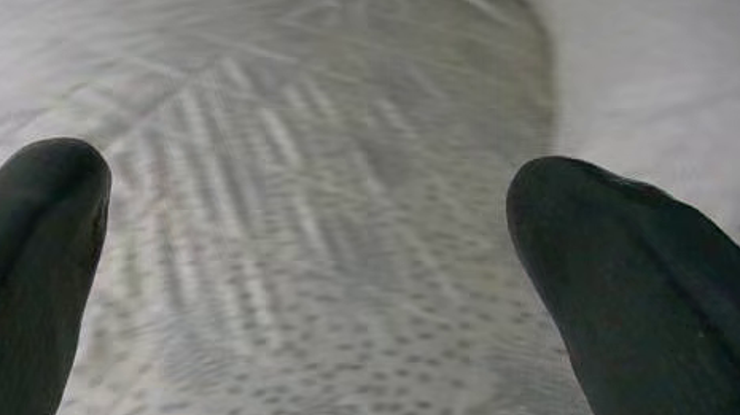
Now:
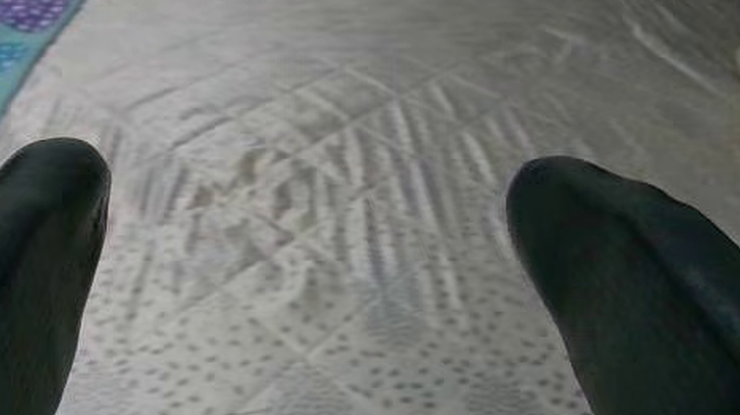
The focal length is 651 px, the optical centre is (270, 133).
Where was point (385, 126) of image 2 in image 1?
[176, 118]
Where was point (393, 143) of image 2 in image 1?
[187, 138]
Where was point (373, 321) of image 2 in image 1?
[173, 365]
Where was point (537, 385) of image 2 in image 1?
[356, 393]
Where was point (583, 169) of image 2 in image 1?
on the gripper
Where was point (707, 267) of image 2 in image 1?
on the gripper
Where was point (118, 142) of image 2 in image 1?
out of view
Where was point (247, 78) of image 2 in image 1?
[16, 89]
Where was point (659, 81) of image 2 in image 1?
[453, 19]
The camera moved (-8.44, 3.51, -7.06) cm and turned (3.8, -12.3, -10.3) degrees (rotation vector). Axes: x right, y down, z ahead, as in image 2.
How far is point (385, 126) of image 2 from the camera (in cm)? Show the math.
Match in image 1: (176, 118)
Lens distortion: small
Corrected for the turn = (176, 118) rotated by (-3.8, 12.3, 10.3) degrees = (316, 157)
Disparity in x = 316 - 385 = -69 px
Pixels from centre = 316 - 270 = 46 px
Depth = (focal length * move right - pixels from centre * move ahead) / disparity = (651 * (-8.44) - 46 * (-7.06)) / (-69) = (-5494.44 - (-324.76)) / (-69) = -5169.68 / (-69) = 74.9 cm
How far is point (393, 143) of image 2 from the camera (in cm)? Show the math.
Match in image 1: (187, 138)
Lens distortion: small
Corrected for the turn = (187, 138) rotated by (-3.8, 12.3, 10.3) degrees = (323, 179)
Disparity in x = 323 - 393 = -70 px
Pixels from centre = 323 - 270 = 53 px
Depth = (focal length * move right - pixels from centre * move ahead) / disparity = (651 * (-8.44) - 53 * (-7.06)) / (-70) = (-5494.44 - (-374.18)) / (-70) = -5120.26 / (-70) = 73.1 cm
